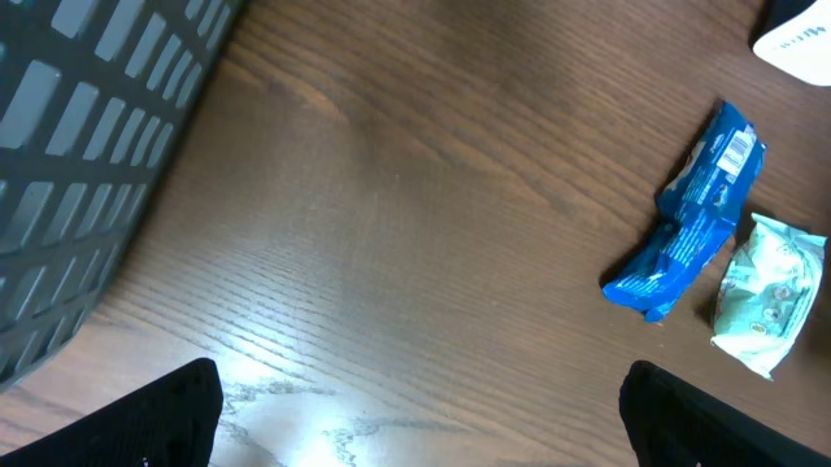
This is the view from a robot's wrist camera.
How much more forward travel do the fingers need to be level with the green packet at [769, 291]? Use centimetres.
20.2 cm
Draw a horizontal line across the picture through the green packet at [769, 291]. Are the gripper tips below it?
Yes
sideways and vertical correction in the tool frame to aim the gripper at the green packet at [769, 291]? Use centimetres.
Right: 27.4 cm / down: 11.1 cm
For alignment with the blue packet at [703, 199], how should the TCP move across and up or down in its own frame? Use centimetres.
Right: 20.5 cm / down: 3.7 cm
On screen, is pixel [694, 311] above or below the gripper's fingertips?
Above
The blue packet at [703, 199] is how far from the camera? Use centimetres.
29.9 cm
